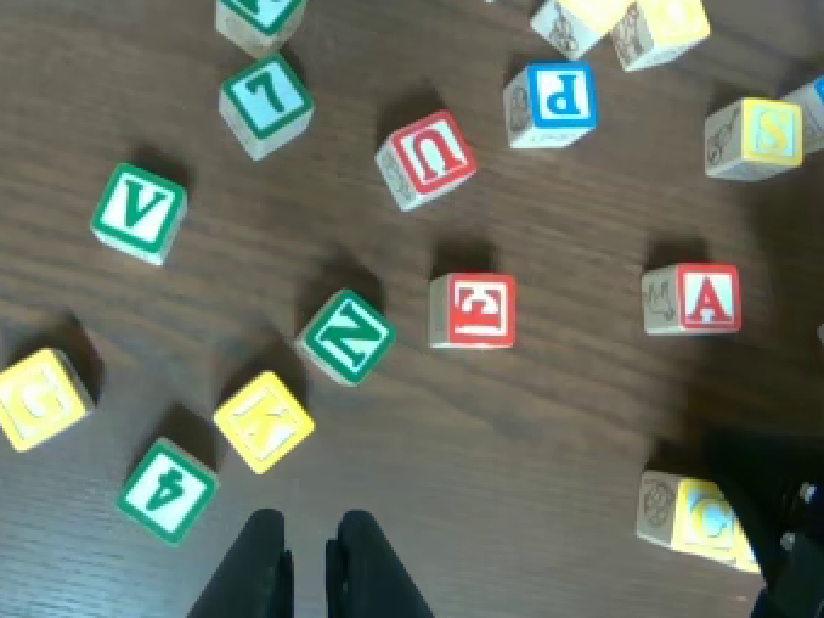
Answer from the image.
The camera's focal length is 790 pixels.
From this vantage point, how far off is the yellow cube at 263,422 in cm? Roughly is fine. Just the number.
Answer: 31
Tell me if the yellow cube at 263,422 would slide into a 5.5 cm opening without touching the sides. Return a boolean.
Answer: True
